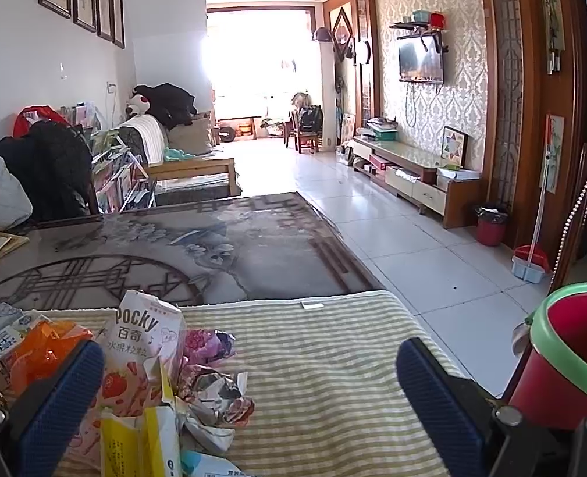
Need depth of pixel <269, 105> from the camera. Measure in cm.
Approximately 516.5 cm.
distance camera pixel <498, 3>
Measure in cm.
About 181.2 cm.
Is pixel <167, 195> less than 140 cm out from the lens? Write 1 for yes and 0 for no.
0
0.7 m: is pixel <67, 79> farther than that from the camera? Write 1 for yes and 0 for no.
1
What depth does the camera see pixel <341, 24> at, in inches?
It's about 170.7 in away.
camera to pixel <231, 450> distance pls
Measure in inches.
Around 9.7 in.
